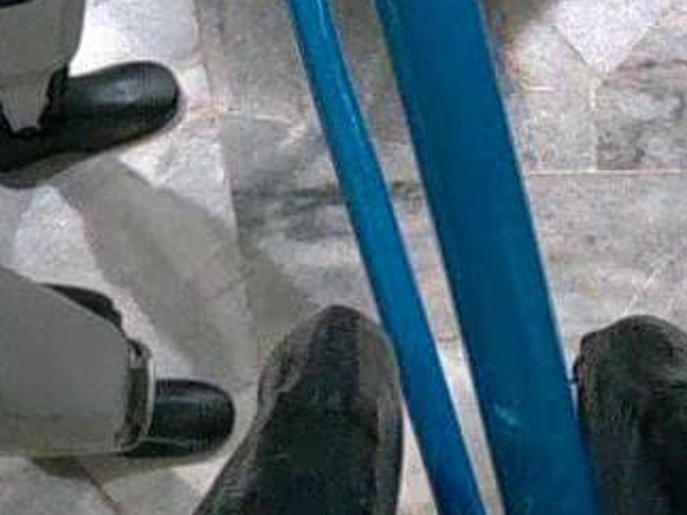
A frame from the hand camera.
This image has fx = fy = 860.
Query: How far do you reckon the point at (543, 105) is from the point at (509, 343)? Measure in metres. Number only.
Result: 0.807
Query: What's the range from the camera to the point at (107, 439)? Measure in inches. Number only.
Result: 17.1
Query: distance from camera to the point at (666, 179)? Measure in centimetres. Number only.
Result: 83.5
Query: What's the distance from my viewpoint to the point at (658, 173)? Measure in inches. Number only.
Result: 32.9
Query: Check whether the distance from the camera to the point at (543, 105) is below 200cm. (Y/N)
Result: Y.
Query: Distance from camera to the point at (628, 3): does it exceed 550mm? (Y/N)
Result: Y.
